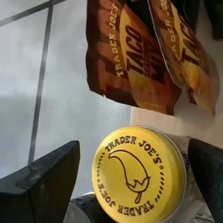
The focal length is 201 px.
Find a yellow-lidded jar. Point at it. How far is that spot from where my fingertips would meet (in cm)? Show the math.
Where the fingertips would meet: at (135, 148), depth ~ 11.0 cm
Yellow-lidded jar: at (137, 173), depth ~ 9.1 cm
Forward = object depth - fingertip depth = 9.1 - 11.0 = -1.9 cm
Right of the fingertips ~ -0.1 cm
Down from the fingertips ~ 0.8 cm
Straight-line distance = sqrt(forward**2 + right**2 + down**2) = sqrt((-1.9)**2 + (-0.1)**2 + 0.8**2) = 2.1 cm
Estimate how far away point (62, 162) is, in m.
0.078
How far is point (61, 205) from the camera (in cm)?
7.9
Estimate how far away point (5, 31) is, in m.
2.340
